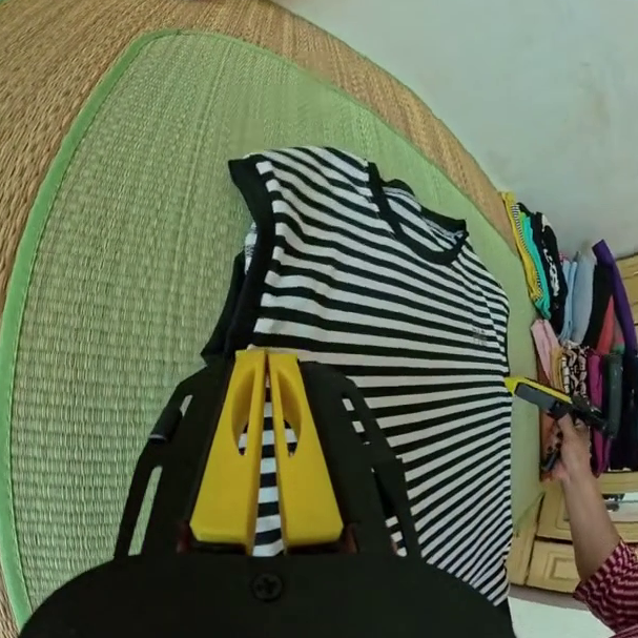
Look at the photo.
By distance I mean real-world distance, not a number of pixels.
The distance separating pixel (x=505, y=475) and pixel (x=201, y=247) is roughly 0.587 metres.
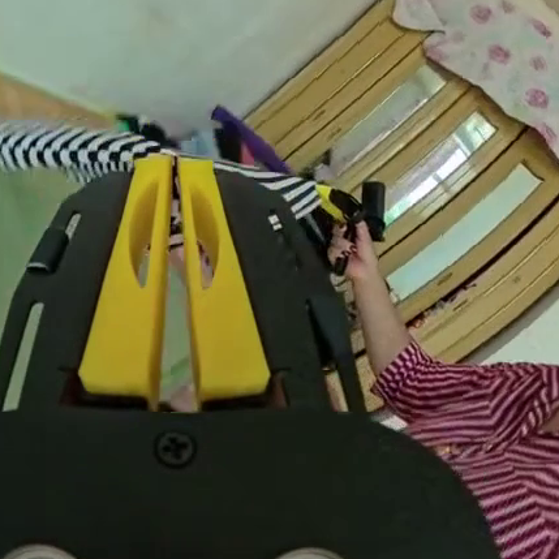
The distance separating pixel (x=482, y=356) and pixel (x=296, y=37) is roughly 1.850 metres.
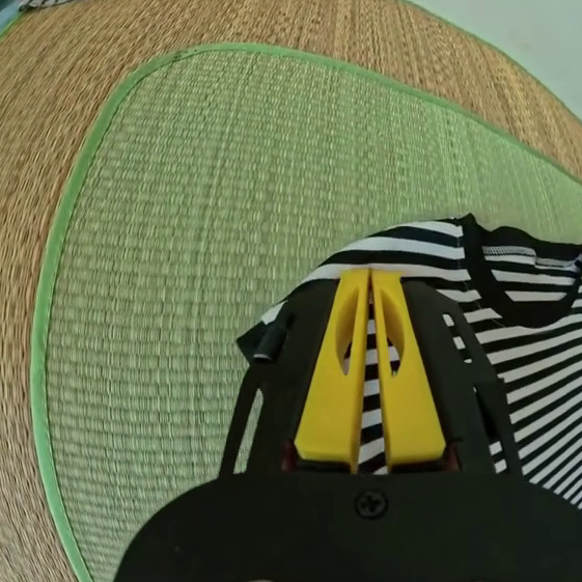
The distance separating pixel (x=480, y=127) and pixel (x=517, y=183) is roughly 0.081 metres.
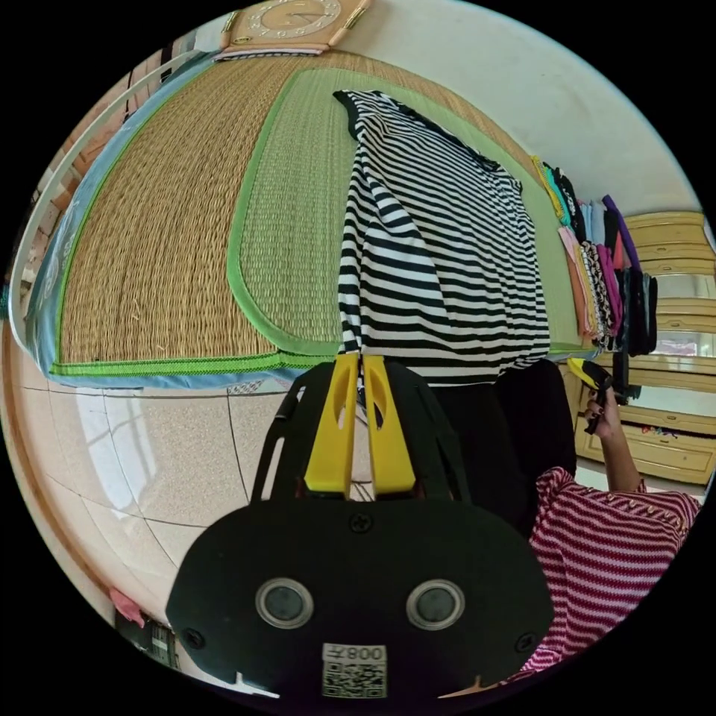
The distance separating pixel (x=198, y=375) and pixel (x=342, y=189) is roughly 0.267 metres.
